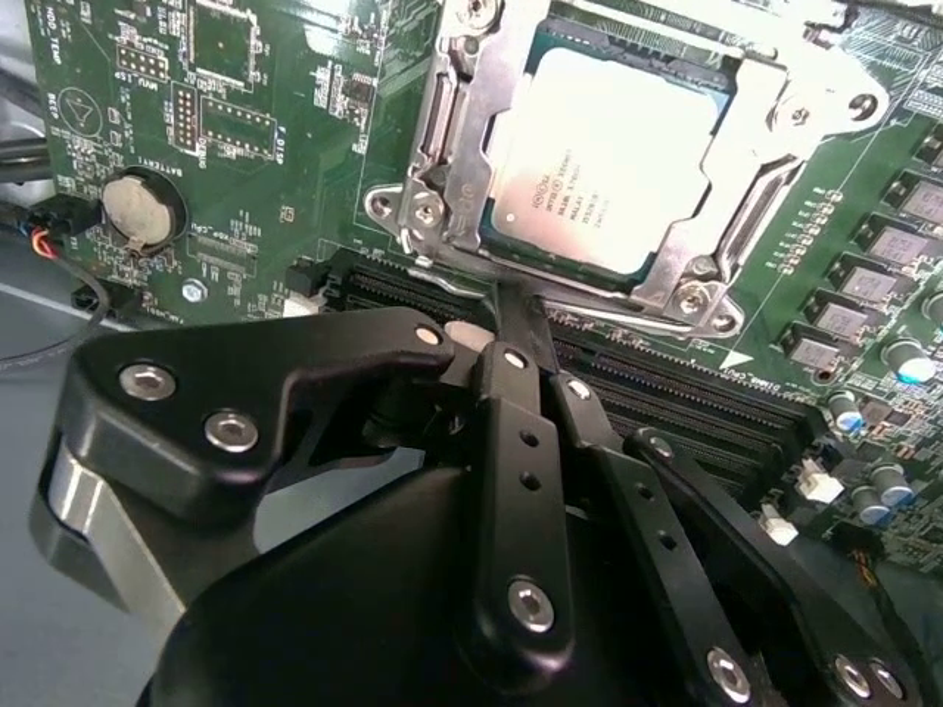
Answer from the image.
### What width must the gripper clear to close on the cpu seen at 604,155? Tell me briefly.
The true width of the cpu seen at 604,155 is 1.8 inches.

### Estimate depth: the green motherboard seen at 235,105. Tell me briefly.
In this image, the depth of the green motherboard seen at 235,105 is roughly 5.7 inches.

